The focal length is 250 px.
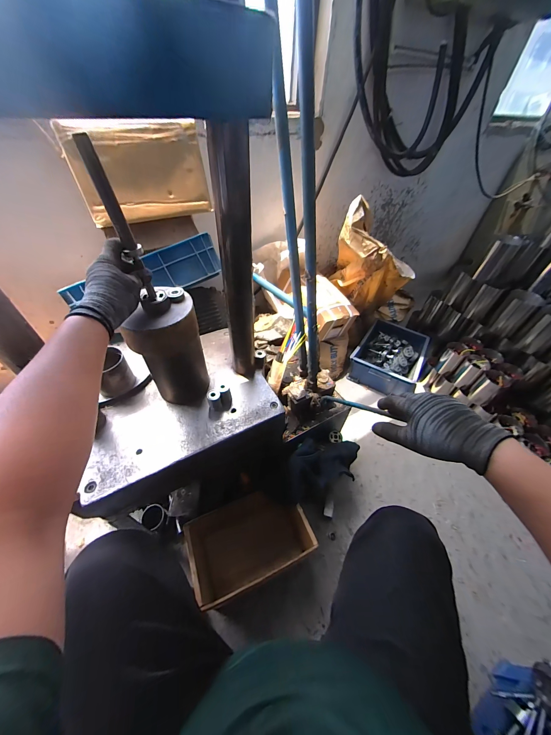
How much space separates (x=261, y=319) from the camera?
1071 millimetres

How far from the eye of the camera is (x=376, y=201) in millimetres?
1290

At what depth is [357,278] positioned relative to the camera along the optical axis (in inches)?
43.43

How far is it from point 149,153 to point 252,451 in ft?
2.825

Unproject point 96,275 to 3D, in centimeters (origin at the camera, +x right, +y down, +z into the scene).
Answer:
(-26.3, -13.5, 37.4)

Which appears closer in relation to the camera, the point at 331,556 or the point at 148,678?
the point at 148,678

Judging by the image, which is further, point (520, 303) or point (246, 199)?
point (520, 303)

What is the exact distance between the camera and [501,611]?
27.38 inches

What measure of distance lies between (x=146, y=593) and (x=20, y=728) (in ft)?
1.024

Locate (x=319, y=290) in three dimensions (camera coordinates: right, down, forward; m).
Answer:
(0.199, -0.347, 1.149)

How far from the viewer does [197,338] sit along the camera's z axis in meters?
0.571

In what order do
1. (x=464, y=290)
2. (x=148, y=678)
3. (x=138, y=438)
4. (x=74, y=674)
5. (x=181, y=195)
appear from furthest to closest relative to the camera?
(x=464, y=290), (x=181, y=195), (x=138, y=438), (x=148, y=678), (x=74, y=674)

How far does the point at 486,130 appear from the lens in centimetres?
129.8

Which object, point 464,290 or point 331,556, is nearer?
point 331,556

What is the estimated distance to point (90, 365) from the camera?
32.1cm

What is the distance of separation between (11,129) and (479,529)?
172.2cm

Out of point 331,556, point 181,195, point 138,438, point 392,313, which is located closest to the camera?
point 138,438

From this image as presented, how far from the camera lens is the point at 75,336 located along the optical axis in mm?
312

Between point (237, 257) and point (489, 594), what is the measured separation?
1.116m

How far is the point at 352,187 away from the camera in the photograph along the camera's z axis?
116.3 centimetres

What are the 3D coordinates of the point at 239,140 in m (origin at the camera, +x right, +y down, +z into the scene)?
(-0.051, -0.326, 0.365)

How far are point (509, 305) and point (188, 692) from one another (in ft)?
4.735

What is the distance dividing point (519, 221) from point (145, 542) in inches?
96.09
